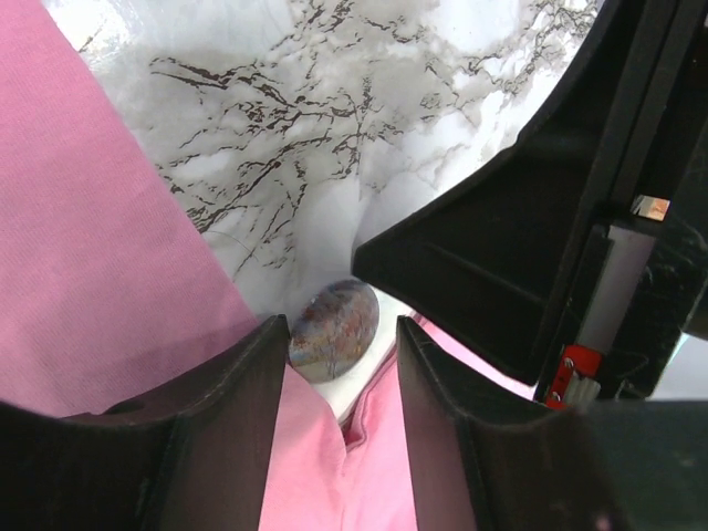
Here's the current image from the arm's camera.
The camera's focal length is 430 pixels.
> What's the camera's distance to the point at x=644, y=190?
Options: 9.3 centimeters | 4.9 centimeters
9.3 centimeters
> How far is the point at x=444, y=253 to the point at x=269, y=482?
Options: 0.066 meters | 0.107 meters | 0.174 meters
0.107 meters
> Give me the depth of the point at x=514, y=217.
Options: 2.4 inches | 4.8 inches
4.8 inches
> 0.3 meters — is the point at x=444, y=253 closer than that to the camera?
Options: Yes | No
Yes
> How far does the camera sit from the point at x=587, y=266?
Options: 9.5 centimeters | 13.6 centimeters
9.5 centimeters
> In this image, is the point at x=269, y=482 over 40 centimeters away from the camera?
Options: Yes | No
No
